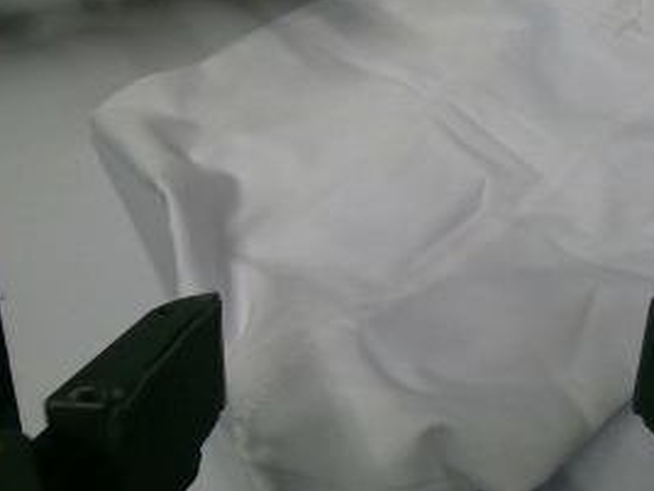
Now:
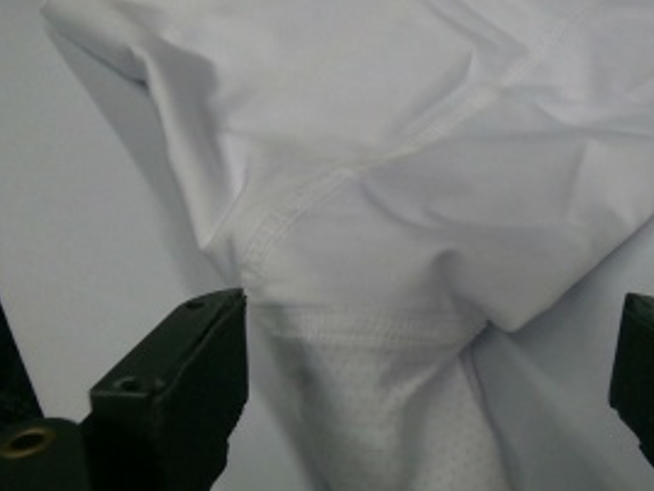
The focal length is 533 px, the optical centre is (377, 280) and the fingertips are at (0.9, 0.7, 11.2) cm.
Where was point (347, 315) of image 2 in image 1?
out of view
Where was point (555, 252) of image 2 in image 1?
[555, 416]
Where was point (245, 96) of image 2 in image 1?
[263, 218]
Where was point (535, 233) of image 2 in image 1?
[535, 392]
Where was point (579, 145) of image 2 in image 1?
[589, 289]
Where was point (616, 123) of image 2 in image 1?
[631, 261]
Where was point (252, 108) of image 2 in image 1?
[268, 233]
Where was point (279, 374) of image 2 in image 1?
out of view
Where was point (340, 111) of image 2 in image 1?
[351, 239]
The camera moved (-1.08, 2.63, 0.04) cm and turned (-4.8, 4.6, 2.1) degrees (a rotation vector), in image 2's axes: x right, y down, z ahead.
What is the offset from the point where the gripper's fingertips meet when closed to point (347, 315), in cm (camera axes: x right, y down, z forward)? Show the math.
Match in image 1: out of view, so can't triangulate
Depth by eye ≈ 10.7 cm
Right of the camera = (x - centre x) · depth / focal length = (347 - 377) · 10.7 / 533 = -0.6 cm
Down from the camera = (y - centre y) · depth / focal length = (315 - 280) · 10.7 / 533 = 0.7 cm
Offset = (right, down, depth) - fingertips = (-0.6, 0.7, 10.7) - (0.9, 0.7, 11.2) = (-1.5, 0.0, -0.5) cm
Would closing now pinch that exact spot? yes
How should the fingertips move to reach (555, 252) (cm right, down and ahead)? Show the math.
Match in image 1: (555, 416)
Lens distortion: small
Corrected for the turn = (555, 416) rotated by (4.8, -4.6, -2.1) degrees = (510, 361)
Shift in y = 361 - 252 = 109 px
Pixels from centre = 361 - 280 = 81 px
Depth = (focal length · move down - pixels from centre · move ahead) / shift = (533 · 2.63 - 81 · 0.04) / 109 = (1401.79 - 3.24) / 109 = 1398.55 / 109 = 12.8 cm
Right of the camera = (x - centre x) · depth / focal length = (555 - 377) · 12.8 / 533 = 4.3 cm
Down from the camera = (y - centre y) · depth / focal length = (252 - 280) · 12.8 / 533 = -0.7 cm
Offset = (right, down, depth) - fingertips = (4.3, -0.7, 12.8) - (0.9, 0.7, 11.2) = (3.4, -1.4, 1.6) cm
Would closing now pinch that exact spot? no
